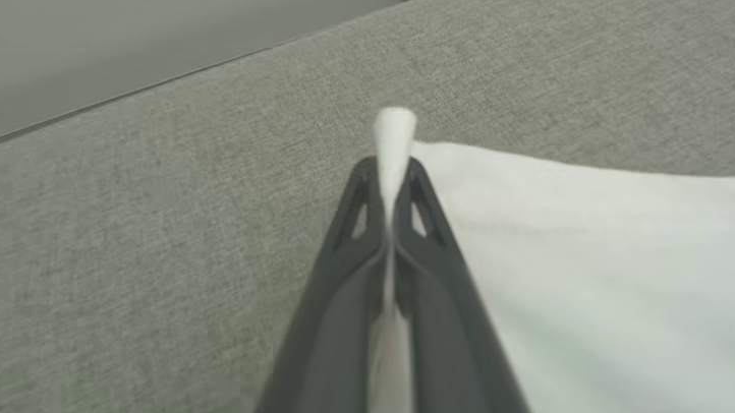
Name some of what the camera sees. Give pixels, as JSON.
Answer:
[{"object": "white fabric", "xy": [390, 139]}]

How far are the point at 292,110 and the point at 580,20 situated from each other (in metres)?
0.106

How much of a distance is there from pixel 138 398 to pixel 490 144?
109 mm

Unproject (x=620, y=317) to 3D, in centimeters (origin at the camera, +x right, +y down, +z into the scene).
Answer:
(6.1, 2.7, 12.0)

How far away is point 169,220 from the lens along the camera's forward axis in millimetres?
143

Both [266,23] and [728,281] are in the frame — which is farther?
[266,23]

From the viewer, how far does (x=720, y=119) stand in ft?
0.456

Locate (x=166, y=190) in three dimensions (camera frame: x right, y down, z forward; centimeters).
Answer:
(-5.7, -0.5, 14.8)

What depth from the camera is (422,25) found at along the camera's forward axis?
17.2cm

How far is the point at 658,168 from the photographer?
0.442 ft

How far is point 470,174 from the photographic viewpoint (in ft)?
0.460

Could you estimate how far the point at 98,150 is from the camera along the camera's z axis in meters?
0.160

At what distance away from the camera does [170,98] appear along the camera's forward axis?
0.168 metres

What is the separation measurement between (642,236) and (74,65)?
48.4 centimetres

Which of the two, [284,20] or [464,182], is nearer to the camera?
[464,182]

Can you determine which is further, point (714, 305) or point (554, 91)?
point (554, 91)

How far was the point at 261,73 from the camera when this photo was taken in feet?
0.554

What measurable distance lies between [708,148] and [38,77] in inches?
20.23
